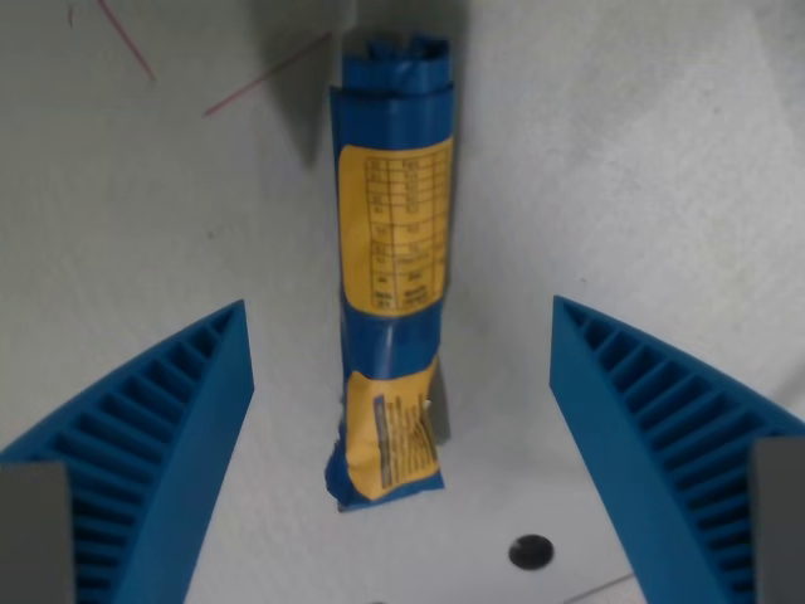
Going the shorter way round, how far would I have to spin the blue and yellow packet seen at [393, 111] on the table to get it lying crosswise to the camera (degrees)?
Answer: 90°
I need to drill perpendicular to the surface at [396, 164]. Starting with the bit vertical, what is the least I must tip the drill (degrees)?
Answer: 12°
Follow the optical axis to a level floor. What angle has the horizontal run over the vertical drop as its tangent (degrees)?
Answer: 25°
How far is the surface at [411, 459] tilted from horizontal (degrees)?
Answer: 30°
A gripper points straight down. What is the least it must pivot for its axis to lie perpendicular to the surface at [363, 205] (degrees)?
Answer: 36°
